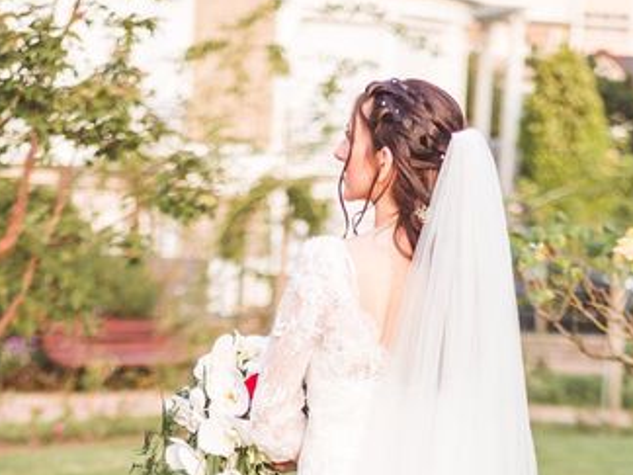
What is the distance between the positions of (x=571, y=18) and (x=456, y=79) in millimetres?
27661

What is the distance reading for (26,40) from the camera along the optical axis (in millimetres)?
7468

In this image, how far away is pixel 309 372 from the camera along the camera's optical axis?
4111 millimetres

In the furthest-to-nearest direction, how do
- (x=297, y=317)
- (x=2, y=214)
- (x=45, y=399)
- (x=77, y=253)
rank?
(x=45, y=399)
(x=2, y=214)
(x=77, y=253)
(x=297, y=317)

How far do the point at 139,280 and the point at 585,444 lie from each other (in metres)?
4.58

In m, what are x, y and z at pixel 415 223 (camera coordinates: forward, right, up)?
(4.12, 0.24, 0.03)

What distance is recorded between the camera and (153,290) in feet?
54.6

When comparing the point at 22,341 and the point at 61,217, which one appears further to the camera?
the point at 22,341

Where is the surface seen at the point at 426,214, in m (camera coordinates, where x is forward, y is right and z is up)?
(4.09, 0.26, 0.06)

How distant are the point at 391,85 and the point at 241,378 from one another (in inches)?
33.9

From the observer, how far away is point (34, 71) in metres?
7.51

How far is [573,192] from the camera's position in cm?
1722

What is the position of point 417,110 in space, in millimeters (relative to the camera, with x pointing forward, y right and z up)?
(4060, 237, 299)

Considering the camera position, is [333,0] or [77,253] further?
[333,0]

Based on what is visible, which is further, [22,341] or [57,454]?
[22,341]

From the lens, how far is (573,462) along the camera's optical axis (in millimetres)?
13789

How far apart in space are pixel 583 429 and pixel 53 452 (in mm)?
5452

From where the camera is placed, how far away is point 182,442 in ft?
14.7

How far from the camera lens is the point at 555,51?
38441mm

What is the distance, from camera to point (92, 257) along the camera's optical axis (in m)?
15.4

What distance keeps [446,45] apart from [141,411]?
452 inches

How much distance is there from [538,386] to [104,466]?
633 centimetres

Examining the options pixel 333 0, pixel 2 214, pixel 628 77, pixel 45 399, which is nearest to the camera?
pixel 2 214
